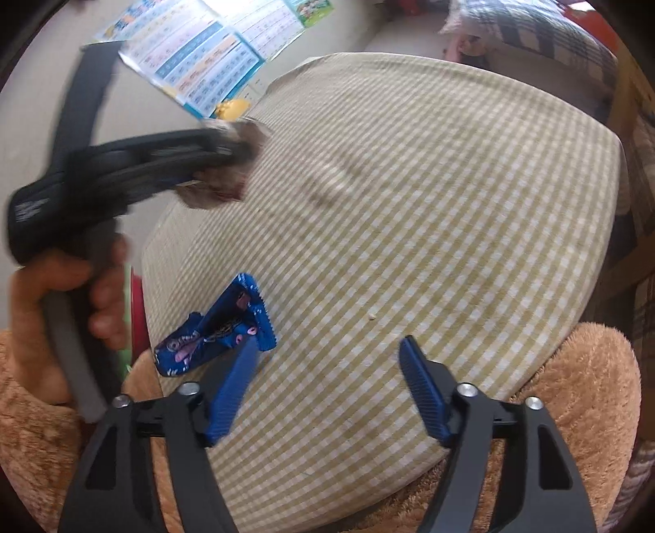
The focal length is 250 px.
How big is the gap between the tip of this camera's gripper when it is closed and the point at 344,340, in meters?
0.037

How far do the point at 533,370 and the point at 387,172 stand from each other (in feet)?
0.586

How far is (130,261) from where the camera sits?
0.562 metres

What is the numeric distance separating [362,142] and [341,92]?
4.90 inches

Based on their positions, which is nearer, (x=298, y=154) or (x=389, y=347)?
(x=389, y=347)

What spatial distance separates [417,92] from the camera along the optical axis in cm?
20.8

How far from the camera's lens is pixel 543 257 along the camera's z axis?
0.375 ft

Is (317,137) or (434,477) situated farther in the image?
(317,137)

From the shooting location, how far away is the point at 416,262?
0.518 feet

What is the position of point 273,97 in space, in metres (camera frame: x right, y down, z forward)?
(-0.095, -0.311, 0.351)

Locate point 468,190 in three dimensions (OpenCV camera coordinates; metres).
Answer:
(0.100, -0.061, 0.154)

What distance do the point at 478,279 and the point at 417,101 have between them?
0.640ft

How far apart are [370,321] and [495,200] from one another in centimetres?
12.2

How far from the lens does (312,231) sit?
20.9cm

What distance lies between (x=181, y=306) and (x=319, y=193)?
21.3 cm

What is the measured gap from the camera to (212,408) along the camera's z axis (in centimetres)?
6.8

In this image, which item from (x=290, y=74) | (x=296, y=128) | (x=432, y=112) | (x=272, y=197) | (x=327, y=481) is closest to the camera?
(x=327, y=481)

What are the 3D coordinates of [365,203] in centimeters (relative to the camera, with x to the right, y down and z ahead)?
(2.9, -5.6, 19.1)

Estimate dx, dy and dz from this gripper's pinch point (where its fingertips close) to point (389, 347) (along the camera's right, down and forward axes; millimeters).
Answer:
(37, 8, 19)

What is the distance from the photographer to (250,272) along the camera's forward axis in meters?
0.228

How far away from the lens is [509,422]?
5.9 centimetres

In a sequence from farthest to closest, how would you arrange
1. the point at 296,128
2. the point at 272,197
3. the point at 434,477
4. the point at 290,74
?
the point at 290,74
the point at 296,128
the point at 272,197
the point at 434,477

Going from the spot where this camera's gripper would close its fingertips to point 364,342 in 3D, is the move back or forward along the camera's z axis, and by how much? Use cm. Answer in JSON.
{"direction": "forward", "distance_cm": 2.8}

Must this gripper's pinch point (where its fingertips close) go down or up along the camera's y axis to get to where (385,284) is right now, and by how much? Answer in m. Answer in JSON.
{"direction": "up", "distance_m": 0.031}

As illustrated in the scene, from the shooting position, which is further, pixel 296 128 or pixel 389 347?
pixel 296 128

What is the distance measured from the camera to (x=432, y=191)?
16.7 centimetres

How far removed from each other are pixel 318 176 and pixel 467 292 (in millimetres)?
166
